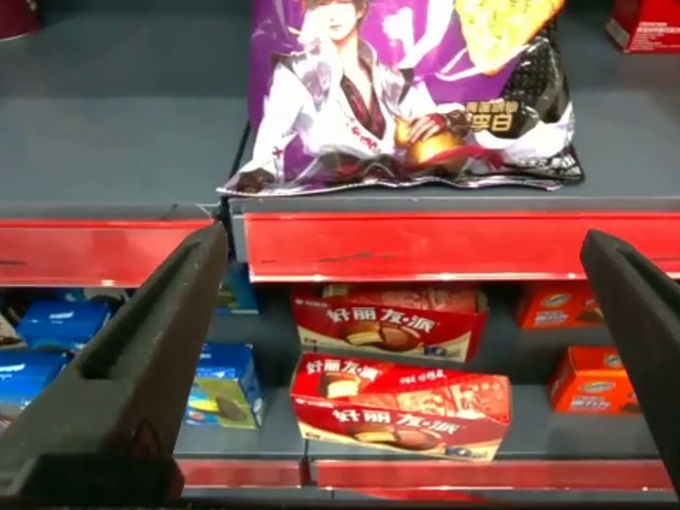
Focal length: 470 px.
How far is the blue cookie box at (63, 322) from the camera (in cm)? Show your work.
Actual span ~ 5.4 cm
Edges: (63, 302), (63, 349)
Apparent span = 349 - 302 = 47 px
Depth = focal length * actual span / apparent span = 470 * 5.4 / 47 = 54.0 cm
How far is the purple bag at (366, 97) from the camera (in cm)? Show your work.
Actual span ~ 15.5 cm
Edges: (250, 97), (568, 97)
Apparent span = 568 - 250 = 318 px
Depth = focal length * actual span / apparent span = 470 * 15.5 / 318 = 22.9 cm
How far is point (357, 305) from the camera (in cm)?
55.1
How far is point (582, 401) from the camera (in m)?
0.55
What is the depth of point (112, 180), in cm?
26.1
